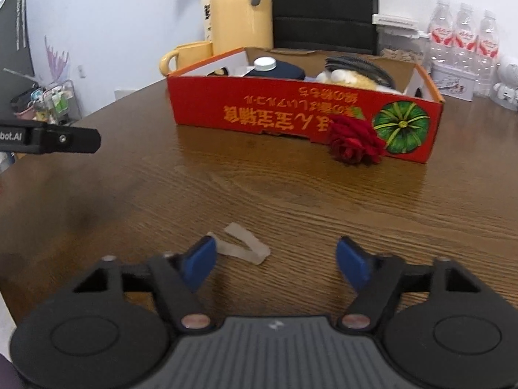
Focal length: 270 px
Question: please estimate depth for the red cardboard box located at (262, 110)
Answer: 296mm

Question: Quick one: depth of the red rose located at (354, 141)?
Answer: 235mm

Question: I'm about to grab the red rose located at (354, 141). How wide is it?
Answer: 55mm

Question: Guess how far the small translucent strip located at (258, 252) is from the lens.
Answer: 174mm

